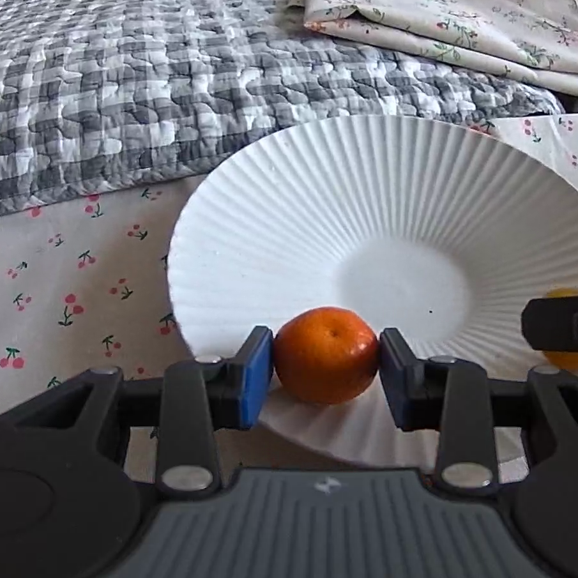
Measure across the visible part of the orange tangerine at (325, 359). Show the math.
Real size ~ 3.1 cm
Edge pixels: (325, 306), (325, 406)
Size in pixels = 406 - 306 = 100 px
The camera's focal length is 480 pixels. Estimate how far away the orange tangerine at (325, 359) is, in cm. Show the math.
Distance = focal length * real size / size in pixels = 480 * 3.1 / 100 = 14.9 cm
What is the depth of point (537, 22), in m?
0.420
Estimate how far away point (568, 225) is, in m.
0.230
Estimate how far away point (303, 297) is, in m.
0.219
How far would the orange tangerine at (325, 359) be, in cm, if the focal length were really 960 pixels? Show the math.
Distance = focal length * real size / size in pixels = 960 * 3.1 / 100 = 29.8 cm
